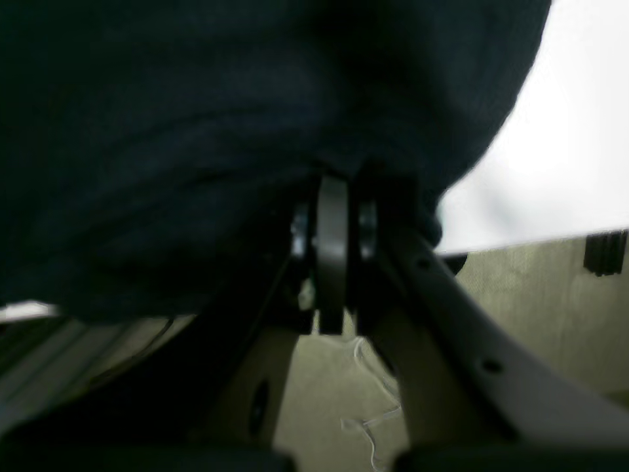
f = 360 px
What's the camera depth reading for the point at (379, 385)? (in centimeters)
Answer: About 105.5 centimetres
distance from camera to the point at (568, 367)? (in centimeters)
Answer: About 98.0 centimetres
What is the distance between the camera and the point at (539, 228)? (in centimeters)
Answer: About 15.7 centimetres
What's the 3D distance the point at (329, 438) to the point at (530, 256)? (in centimeters)
Answer: About 82.4 centimetres
Is the distance from the camera to the point at (329, 438) greater than the distance to the point at (554, 295)? (Y/N)
Answer: Y
Could you work out the distance between the point at (539, 228) and the point at (554, 295)? (in centimeters)
Answer: About 93.3 centimetres
